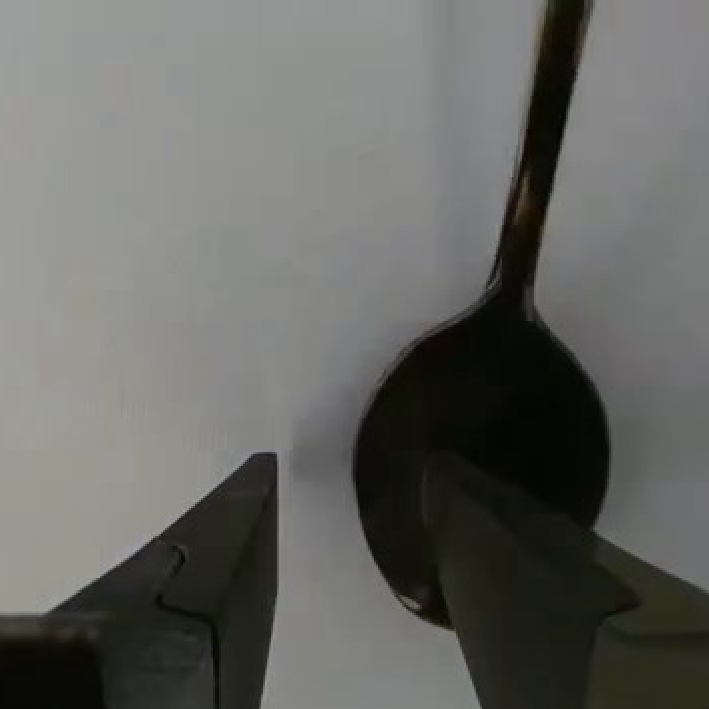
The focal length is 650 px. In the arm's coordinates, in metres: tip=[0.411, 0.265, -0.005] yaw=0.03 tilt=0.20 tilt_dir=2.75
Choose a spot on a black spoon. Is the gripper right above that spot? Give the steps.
Black spoon: at (491, 402)
Going straight down, the gripper lands at: (358, 482)
Error right in the picture ≈ 0.020 m
Error up in the picture ≈ 0.015 m
Picture right, in the arm's axes = (cos(yaw), sin(yaw)) = (cos(0.03), sin(0.03)) = (1.000, 0.030)
Picture up, in the arm's axes = (-sin(yaw), cos(yaw)) = (-0.030, 1.000)
Move = error right × picture right + error up × picture up = 0.020 × (1.000, 0.030) + 0.015 × (-0.030, 1.000) = (0.020, 0.016) m
Goal = tip + move = (0.411, 0.265) + (0.020, 0.016) = (0.431, 0.281) m
Length of the move = √(0.020² + 0.016²) = 0.026 m
Lined up (within 0.02 m)? 0.026 ≥ 0.02, so no
